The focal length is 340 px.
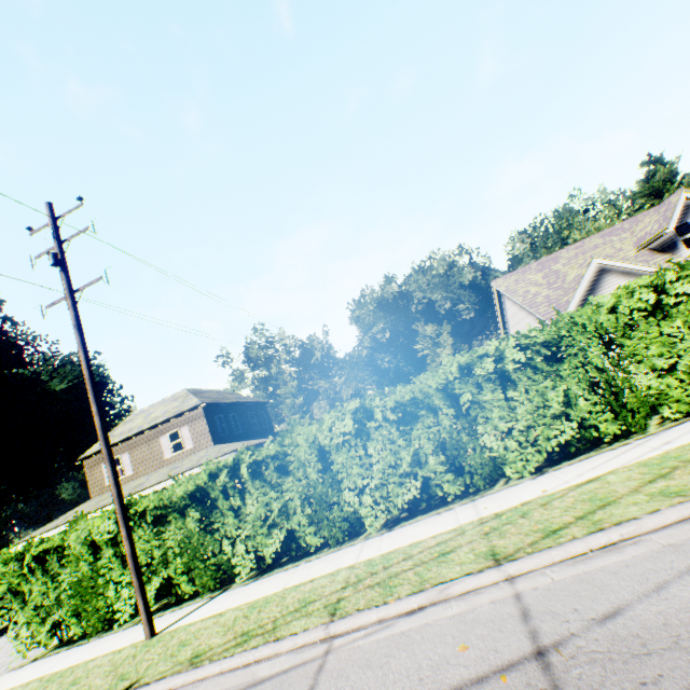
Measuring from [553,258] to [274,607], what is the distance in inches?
952

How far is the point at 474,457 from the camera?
8023 mm

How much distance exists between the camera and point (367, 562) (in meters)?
6.93

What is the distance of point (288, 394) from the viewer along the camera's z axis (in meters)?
71.3

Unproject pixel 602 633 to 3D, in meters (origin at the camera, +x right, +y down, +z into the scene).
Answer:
(2.46, 2.76, 3.30)

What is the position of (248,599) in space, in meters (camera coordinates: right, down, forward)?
(-2.12, 5.61, 7.59)

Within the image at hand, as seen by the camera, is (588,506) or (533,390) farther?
(533,390)

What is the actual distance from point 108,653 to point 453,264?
67.3 metres

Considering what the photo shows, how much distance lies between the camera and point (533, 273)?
22.0 meters

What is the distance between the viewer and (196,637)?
266 inches

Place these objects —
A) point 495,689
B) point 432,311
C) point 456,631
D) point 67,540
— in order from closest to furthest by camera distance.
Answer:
point 495,689
point 456,631
point 67,540
point 432,311

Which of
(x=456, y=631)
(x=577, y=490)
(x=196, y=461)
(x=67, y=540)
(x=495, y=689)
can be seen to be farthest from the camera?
(x=196, y=461)

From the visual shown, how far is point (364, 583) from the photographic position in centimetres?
605

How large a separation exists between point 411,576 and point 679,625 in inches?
136

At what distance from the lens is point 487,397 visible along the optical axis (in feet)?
27.9

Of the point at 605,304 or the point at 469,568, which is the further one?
the point at 605,304

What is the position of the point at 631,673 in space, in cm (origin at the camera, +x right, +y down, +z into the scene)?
(234, 269, 283)

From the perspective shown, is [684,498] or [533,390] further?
[533,390]

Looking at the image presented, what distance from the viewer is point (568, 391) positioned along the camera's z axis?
26.2ft

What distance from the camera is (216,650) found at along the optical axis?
5902 millimetres

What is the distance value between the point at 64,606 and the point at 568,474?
545 inches

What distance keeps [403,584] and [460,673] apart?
202 cm

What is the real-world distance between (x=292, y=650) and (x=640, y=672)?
4421 millimetres
